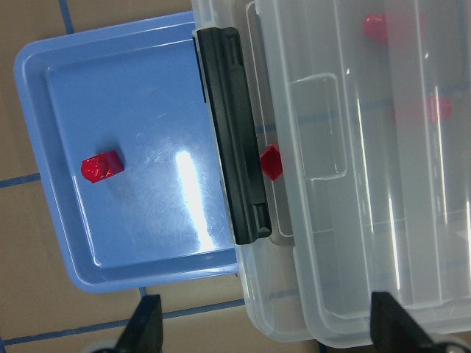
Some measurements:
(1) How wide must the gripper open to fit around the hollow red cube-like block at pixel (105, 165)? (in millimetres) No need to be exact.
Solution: About 30 millimetres.
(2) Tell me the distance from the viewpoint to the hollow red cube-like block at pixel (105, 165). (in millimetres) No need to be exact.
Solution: About 423 millimetres.
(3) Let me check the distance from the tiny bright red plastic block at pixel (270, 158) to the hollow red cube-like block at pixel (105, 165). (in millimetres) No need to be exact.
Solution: About 204 millimetres.
